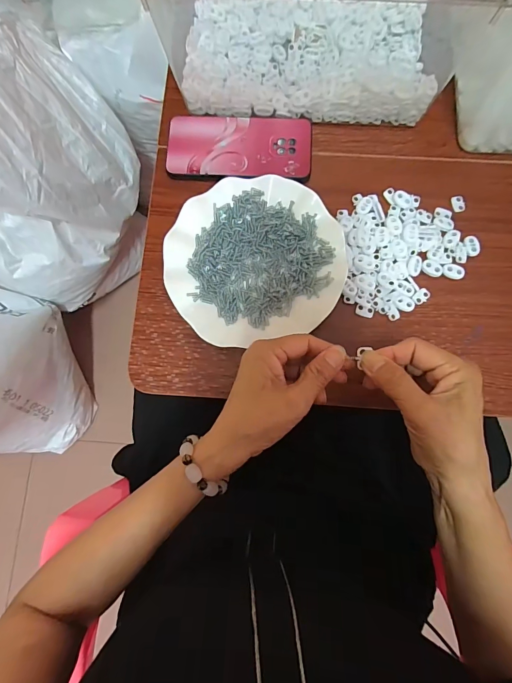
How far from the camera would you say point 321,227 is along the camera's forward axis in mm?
379

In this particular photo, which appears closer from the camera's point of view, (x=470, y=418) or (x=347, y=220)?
(x=470, y=418)

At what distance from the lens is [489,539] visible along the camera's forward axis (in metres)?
0.270

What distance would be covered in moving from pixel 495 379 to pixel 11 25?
0.791 meters

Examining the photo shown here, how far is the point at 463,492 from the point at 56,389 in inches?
28.87

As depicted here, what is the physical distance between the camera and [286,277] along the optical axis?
1.239 feet

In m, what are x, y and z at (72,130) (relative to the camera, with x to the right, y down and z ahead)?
(-0.289, -0.332, 0.563)

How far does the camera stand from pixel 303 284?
372 millimetres

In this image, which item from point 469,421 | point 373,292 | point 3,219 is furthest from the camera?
point 3,219

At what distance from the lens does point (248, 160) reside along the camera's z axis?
40.5cm

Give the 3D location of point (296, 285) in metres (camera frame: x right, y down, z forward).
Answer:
(0.042, -0.059, 0.374)

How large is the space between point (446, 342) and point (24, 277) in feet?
2.307

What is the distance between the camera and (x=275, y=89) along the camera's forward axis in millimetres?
413

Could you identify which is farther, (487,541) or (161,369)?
(161,369)

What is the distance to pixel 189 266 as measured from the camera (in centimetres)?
37.7

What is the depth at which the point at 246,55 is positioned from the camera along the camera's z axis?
42.7 centimetres

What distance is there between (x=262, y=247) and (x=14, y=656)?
38.4 cm

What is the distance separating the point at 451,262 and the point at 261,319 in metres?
0.213

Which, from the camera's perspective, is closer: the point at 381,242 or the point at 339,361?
the point at 339,361

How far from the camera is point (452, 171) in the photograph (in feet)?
1.324

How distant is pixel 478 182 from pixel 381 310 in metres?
0.189

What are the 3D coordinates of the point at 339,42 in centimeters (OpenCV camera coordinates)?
(10.0, -35.9, 42.9)

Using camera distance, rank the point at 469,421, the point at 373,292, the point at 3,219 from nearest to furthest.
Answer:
1. the point at 469,421
2. the point at 373,292
3. the point at 3,219
